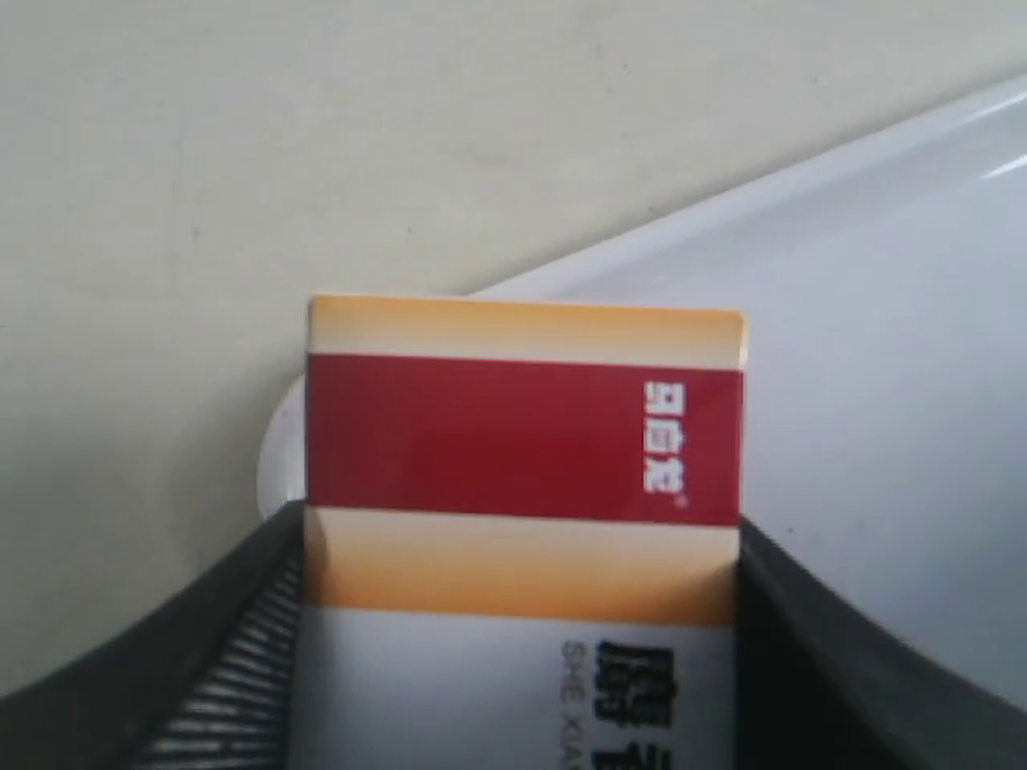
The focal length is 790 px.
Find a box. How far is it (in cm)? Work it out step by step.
Location: (525, 466)
Endpoints: (306, 531), (737, 546)
Span in pixels = √((737 − 306)² + (546 − 531)²) = 431 px
Actual span ≈ 5.6 cm
Distance from the camera = focal length × actual span / span in pixels = 790 × 5.6 / 431 = 10.3 cm
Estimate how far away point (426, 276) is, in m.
0.190
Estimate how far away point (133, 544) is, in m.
0.183
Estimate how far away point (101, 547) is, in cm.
18.2
